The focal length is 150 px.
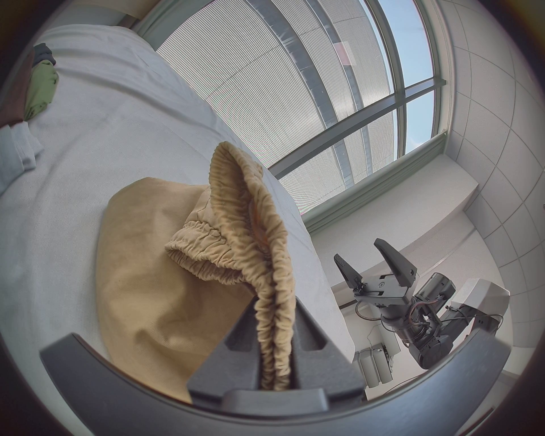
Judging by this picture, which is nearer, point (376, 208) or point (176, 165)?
point (176, 165)

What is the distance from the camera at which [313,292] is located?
1.879 ft

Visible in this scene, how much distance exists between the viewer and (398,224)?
1.477 m

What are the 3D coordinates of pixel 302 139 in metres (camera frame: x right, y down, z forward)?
(0.268, -0.713, 1.213)

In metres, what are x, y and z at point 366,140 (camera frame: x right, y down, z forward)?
(0.995, -0.829, 1.284)

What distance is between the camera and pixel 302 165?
1347 millimetres

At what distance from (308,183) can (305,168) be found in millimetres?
201

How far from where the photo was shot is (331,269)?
1.683 m

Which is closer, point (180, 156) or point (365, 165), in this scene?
point (180, 156)

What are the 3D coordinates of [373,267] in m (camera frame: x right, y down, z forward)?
(1.193, 0.577, 1.487)

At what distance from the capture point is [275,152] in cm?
125.3

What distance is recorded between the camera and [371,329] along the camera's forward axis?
171.3 centimetres

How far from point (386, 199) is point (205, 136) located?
2117 millimetres

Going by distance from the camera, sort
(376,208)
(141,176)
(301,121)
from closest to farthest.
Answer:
(141,176)
(301,121)
(376,208)

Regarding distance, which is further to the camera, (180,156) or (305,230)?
(305,230)

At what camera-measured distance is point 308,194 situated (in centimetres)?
163.5

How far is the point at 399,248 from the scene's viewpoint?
1.376 metres

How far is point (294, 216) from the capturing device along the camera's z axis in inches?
42.87

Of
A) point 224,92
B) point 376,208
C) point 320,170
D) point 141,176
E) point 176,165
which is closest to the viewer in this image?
point 141,176

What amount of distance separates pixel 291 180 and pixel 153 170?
4.403ft

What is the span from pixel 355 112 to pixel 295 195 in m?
1.053

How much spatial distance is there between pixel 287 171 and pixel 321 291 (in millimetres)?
1045

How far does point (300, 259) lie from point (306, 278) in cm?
9.3
